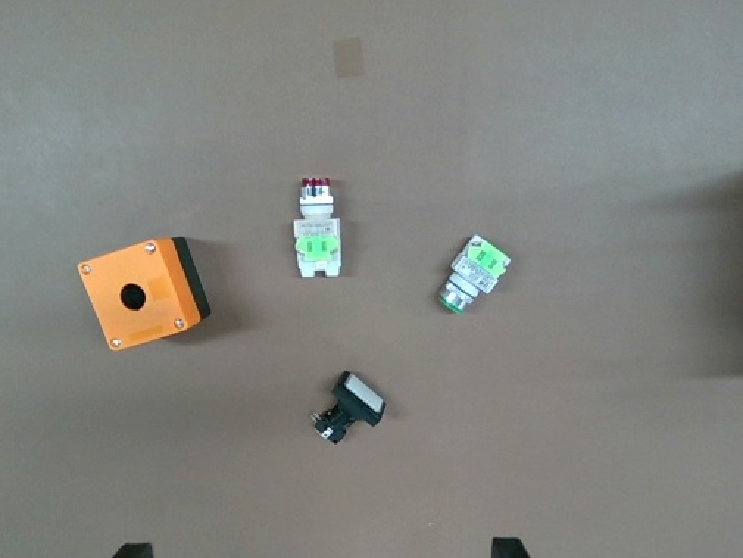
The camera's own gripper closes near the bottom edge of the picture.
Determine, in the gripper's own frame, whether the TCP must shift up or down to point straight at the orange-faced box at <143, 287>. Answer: You'd move up.
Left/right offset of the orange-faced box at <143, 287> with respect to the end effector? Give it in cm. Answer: That's 16.6 centimetres to the left.
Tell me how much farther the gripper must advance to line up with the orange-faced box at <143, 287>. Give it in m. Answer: 0.300 metres or so.
